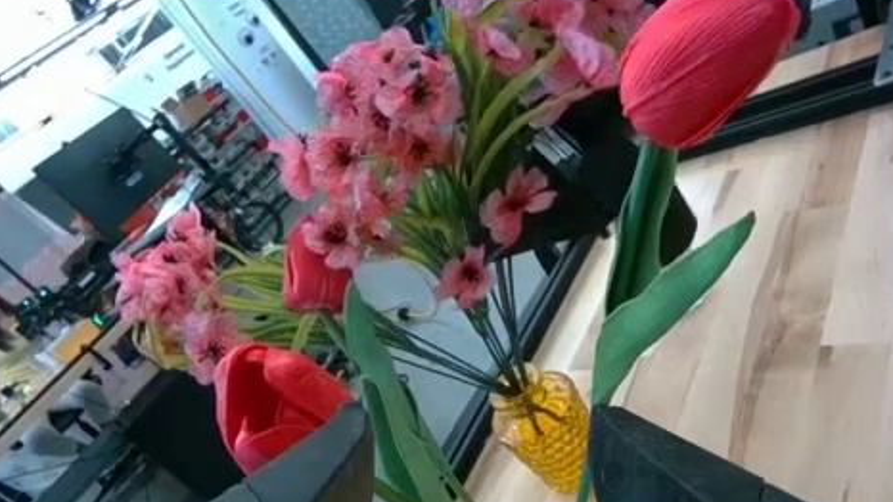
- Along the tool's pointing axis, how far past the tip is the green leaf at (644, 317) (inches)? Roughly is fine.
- Approx. 3 in.
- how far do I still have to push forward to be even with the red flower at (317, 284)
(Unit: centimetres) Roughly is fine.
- Approx. 16 cm.
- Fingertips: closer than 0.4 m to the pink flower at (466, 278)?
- Yes.
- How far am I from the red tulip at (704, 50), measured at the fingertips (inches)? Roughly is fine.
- Approx. 4 in.
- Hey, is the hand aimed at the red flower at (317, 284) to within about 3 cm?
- No.
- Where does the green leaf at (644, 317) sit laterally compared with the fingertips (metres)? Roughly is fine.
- 0.06 m right.
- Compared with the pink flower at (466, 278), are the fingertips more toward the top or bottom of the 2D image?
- Bottom.
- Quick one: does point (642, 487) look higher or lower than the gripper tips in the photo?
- Lower.
